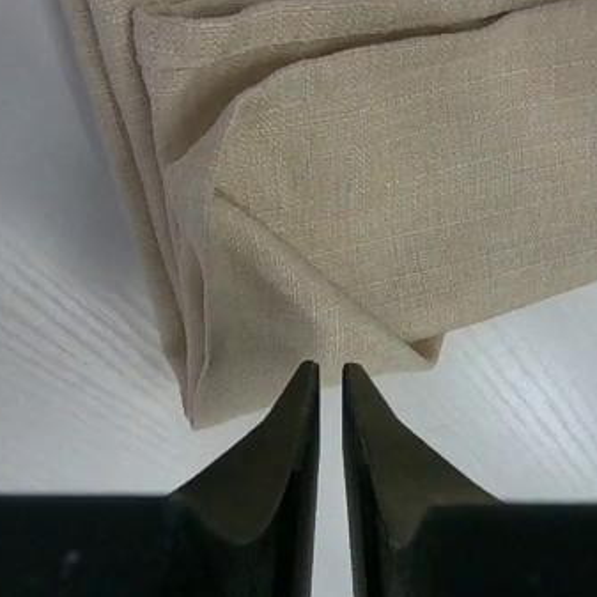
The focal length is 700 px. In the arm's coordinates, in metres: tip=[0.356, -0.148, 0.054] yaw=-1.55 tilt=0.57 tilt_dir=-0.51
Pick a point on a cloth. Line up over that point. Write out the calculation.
Cloth: pixel (482, 137)
Going straight down, the gripper lands at: (287, 320)
Gap right in the image ≈ 0.055 m
Gap up in the image ≈ 0.044 m
Image right, in the arm's axes = (cos(yaw), sin(yaw)) = (cos(-1.55), sin(-1.55)) = (0.021, -1.000)
Image up, in the arm's axes = (-sin(yaw), cos(yaw)) = (1.000, 0.021)
Move = gap right × image right + gap up × image up = 0.055 × (0.021, -1.000) + 0.044 × (1.000, 0.021) = (0.045, -0.054) m
New position = tip + move = (0.356, -0.148) + (0.045, -0.054) = (0.401, -0.202) m
Length of the move = √(0.045² + (-0.054)²) = 0.070 m
Already lined up (within 0.02 m)? 0.070 ≥ 0.02, so no
